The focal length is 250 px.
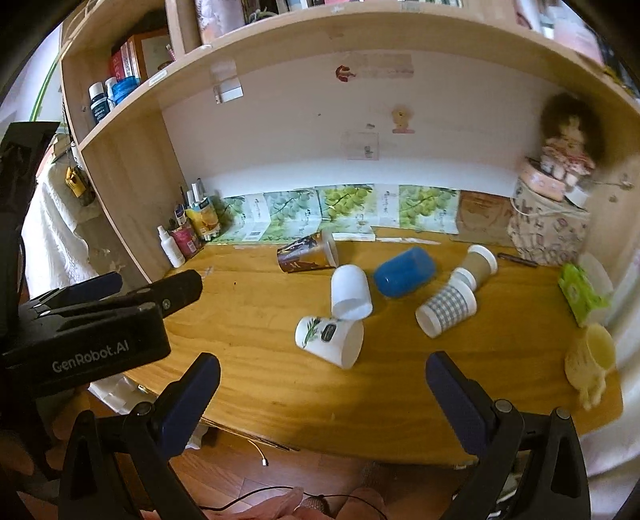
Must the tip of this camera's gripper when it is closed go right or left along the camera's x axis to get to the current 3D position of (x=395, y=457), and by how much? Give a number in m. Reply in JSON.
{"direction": "right", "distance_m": 0.090}

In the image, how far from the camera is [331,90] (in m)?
0.414

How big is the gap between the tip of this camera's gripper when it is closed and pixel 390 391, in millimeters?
241

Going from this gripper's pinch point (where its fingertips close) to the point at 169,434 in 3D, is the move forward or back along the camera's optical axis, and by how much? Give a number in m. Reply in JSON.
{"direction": "back", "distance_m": 0.070}

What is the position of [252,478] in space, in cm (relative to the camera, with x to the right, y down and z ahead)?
(-30.2, 82.8, 77.3)

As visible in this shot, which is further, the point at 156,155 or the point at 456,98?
the point at 156,155

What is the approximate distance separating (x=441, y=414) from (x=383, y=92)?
593 mm

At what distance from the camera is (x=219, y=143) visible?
547 mm

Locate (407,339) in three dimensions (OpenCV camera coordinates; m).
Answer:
(0.133, 0.090, 0.374)

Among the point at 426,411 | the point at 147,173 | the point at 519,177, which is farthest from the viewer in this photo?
the point at 147,173

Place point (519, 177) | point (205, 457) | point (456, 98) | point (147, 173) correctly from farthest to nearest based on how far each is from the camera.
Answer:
point (205, 457) → point (147, 173) → point (519, 177) → point (456, 98)

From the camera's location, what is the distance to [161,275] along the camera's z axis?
598mm

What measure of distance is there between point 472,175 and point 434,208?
0.134 meters

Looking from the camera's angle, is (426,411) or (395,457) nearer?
(395,457)

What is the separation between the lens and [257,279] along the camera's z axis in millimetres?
533

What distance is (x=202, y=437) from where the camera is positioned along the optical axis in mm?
910

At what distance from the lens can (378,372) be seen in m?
0.343

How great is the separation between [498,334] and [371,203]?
428 millimetres

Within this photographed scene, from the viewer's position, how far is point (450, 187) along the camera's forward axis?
0.511 meters

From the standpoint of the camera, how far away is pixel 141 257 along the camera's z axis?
522 mm

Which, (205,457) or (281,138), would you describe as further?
(205,457)

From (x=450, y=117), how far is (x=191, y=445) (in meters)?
1.432

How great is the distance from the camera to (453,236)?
0.538 m

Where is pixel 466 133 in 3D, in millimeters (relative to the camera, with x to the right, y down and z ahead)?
(314, -331, 405)

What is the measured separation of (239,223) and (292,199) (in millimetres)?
208

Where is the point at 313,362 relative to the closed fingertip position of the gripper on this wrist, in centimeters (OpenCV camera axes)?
(-1.8, 8.8, 24.2)

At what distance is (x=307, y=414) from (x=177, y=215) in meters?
0.554
